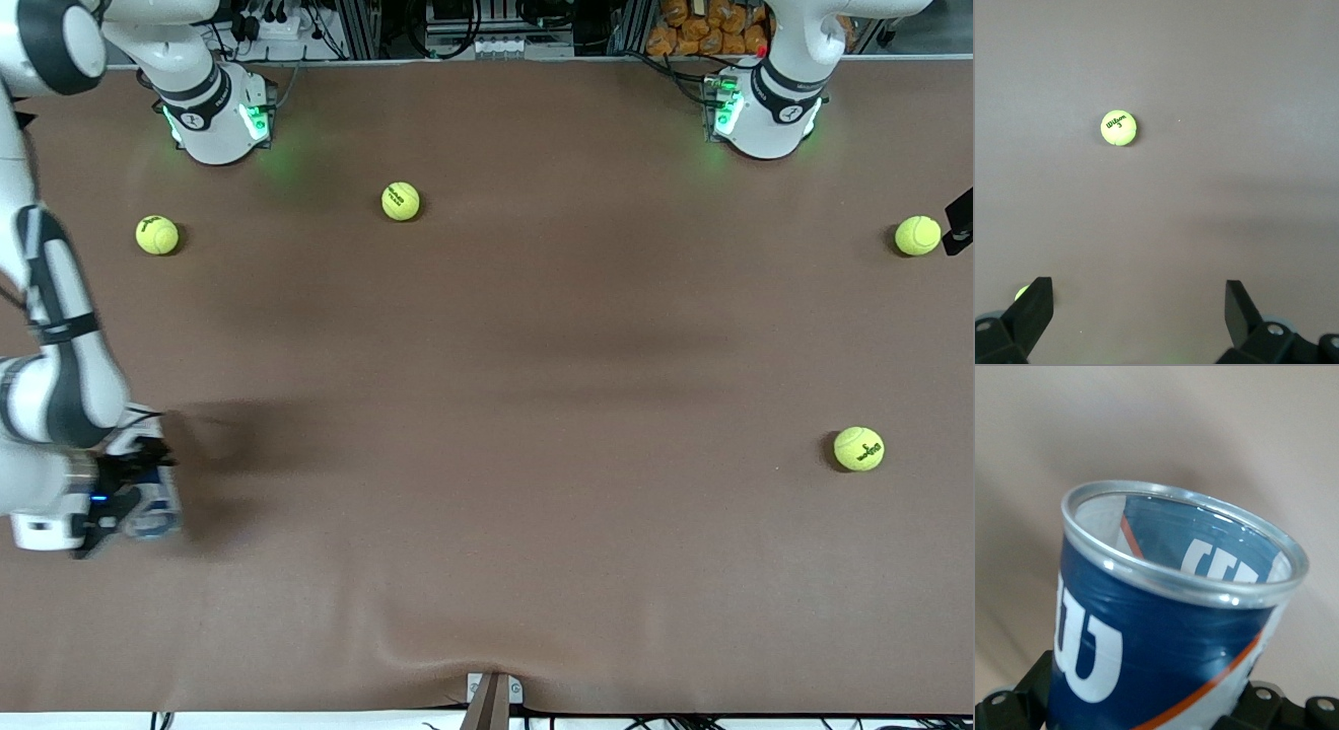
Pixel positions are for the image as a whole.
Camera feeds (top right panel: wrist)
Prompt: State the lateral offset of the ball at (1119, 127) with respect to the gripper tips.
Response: Left 62 mm.

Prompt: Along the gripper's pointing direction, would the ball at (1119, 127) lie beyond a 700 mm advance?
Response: No.

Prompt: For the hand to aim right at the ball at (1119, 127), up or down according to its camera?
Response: Up.

